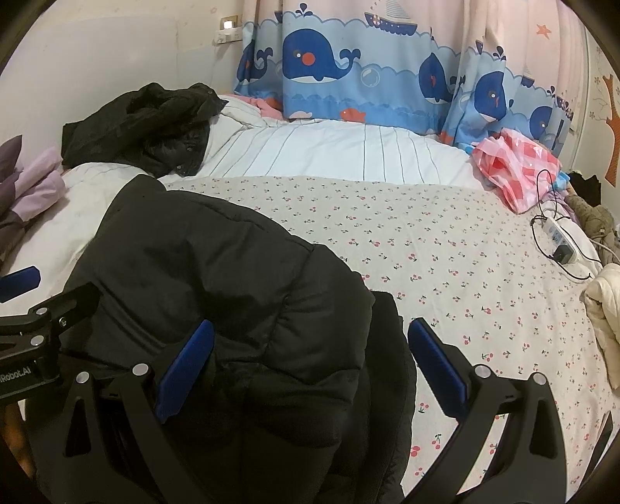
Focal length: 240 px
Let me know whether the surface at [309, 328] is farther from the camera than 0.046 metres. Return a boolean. true
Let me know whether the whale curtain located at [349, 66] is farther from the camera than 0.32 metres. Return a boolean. true
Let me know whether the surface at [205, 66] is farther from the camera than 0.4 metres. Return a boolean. true
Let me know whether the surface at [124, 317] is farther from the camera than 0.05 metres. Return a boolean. true
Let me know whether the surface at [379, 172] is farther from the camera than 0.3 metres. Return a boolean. true
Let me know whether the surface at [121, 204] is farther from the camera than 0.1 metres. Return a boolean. true
